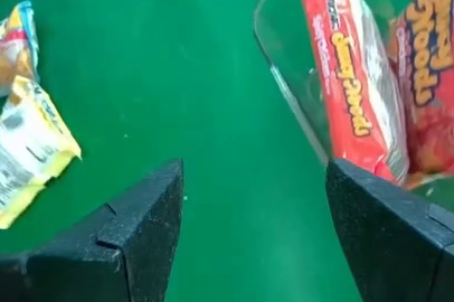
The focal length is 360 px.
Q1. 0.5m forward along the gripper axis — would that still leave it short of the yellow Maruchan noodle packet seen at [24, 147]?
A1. no

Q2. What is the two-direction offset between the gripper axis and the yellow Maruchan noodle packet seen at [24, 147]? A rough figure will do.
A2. 0.22m left and 0.10m down

